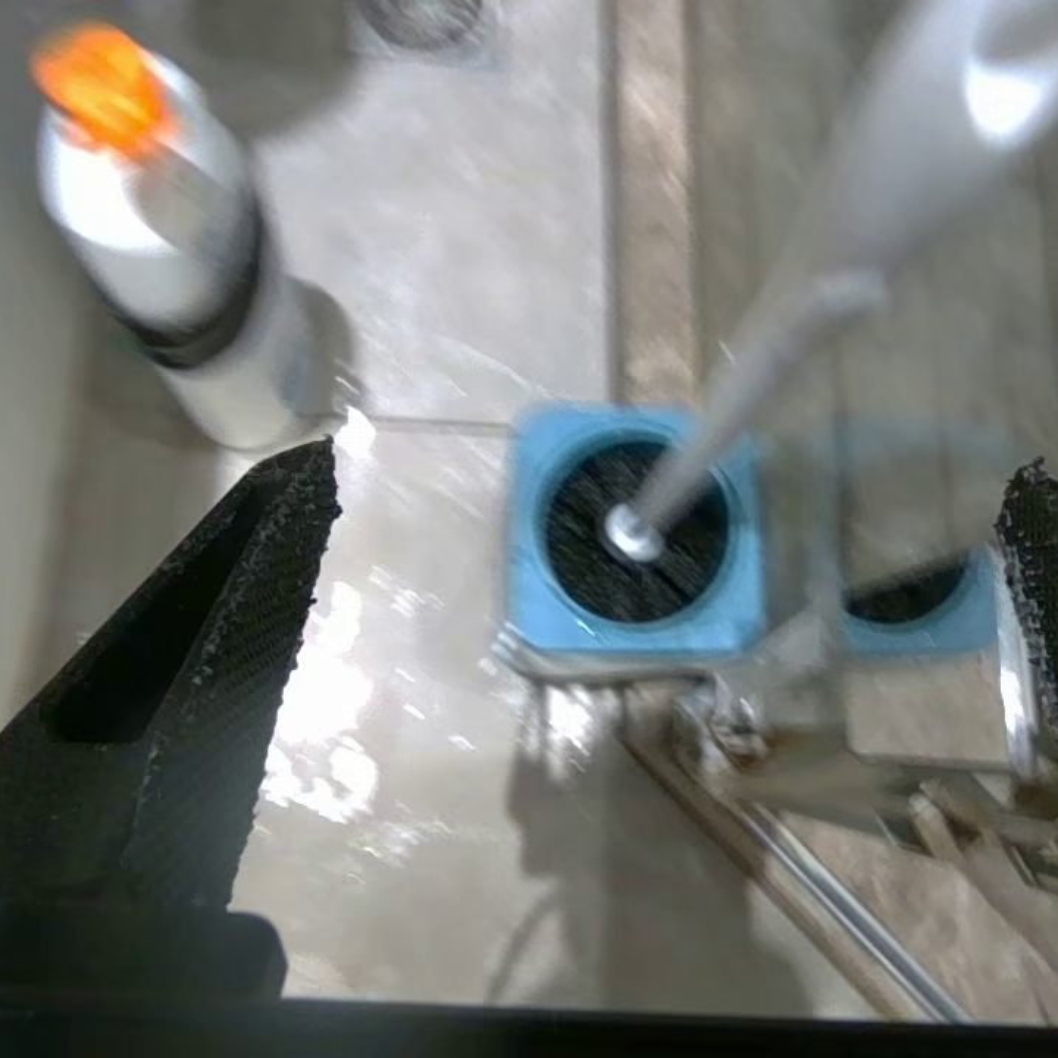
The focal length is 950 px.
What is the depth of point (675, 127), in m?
0.57
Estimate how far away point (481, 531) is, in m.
0.55
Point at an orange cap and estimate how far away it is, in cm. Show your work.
Pixel: (97, 78)
Endpoints: (67, 116), (147, 60)
Size in the image = sqrt((147 - 67)^2 + (116 - 60)^2) = 98 px
Real size: about 3.1 cm
Distance from the camera = focal length * real size / size in the image = 950 * 3.1 / 98 = 30.1 cm
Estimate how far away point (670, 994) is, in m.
0.51
